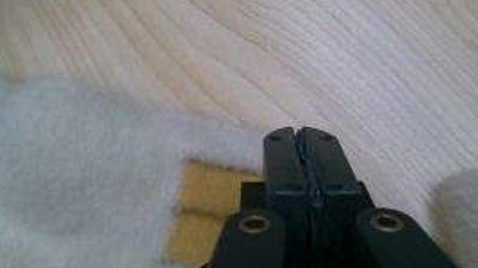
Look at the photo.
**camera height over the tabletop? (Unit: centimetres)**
Approx. 15.2 cm

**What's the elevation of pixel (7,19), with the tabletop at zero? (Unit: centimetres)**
Approx. 0.0 cm

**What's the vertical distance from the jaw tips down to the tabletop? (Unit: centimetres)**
Approx. 4.4 cm

